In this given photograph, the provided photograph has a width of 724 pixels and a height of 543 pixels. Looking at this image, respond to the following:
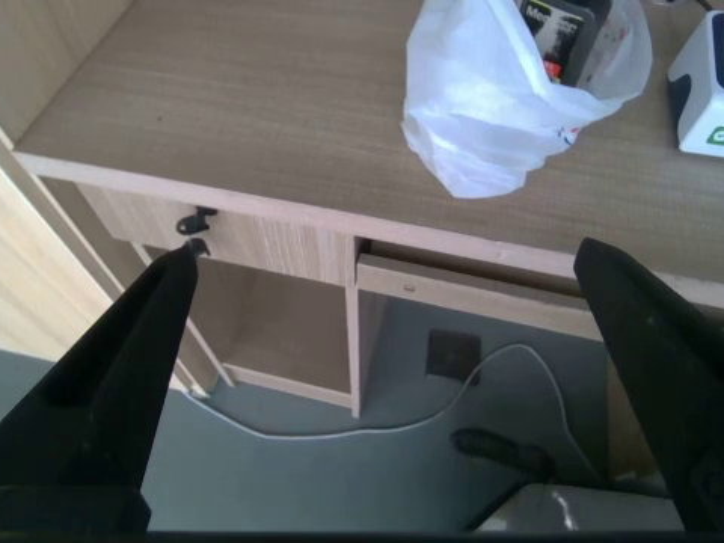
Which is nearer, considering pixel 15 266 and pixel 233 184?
pixel 233 184

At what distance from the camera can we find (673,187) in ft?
1.356

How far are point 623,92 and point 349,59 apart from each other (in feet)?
0.818

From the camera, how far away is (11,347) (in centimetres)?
94.4

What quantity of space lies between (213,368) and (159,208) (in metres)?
0.567

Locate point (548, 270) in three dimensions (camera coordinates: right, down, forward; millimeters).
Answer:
(143, 0, 387)

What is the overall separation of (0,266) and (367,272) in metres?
0.480

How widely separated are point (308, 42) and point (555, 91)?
0.293 m

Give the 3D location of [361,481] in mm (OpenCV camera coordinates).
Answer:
(-2, 393, 912)

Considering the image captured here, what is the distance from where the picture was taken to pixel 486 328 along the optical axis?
1.096 m

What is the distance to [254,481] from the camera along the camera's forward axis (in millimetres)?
908

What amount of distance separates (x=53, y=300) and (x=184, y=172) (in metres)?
0.403

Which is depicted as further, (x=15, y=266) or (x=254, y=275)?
(x=254, y=275)

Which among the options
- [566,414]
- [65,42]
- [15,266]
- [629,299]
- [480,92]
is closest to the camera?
[629,299]

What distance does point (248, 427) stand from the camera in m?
0.961

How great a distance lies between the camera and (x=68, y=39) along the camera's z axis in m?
0.462

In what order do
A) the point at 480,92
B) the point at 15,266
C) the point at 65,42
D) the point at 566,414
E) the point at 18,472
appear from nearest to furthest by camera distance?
the point at 18,472
the point at 480,92
the point at 65,42
the point at 15,266
the point at 566,414

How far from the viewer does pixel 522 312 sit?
487mm

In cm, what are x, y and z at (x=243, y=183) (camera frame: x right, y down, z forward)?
(-9.7, -7.1, 39.8)

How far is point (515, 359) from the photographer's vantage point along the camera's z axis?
1.050 metres

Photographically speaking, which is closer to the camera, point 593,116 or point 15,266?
point 593,116

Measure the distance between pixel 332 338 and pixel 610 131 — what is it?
24.48 inches

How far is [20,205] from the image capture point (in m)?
0.466
